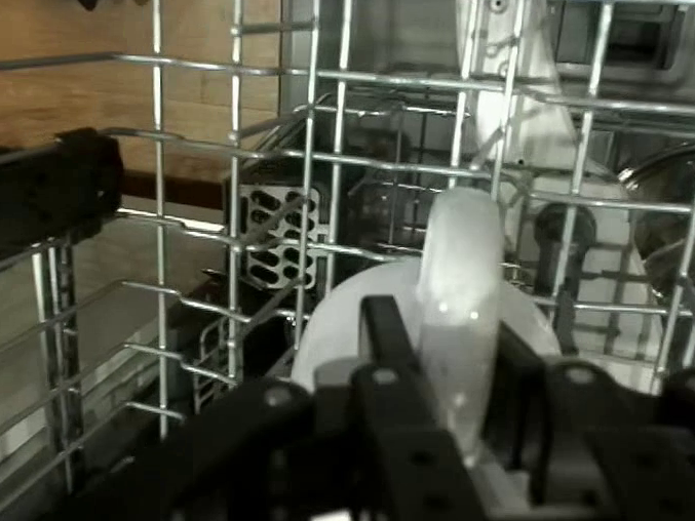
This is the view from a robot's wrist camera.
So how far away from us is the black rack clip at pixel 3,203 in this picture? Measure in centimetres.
Around 32.9 centimetres.

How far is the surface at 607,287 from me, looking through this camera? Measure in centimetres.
Around 37.9 centimetres.

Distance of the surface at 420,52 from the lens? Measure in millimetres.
Around 757 millimetres.

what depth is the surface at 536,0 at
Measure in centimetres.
Around 35.2 centimetres.

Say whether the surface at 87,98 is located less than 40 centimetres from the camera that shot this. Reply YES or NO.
NO.

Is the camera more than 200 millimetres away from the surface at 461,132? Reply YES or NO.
YES.

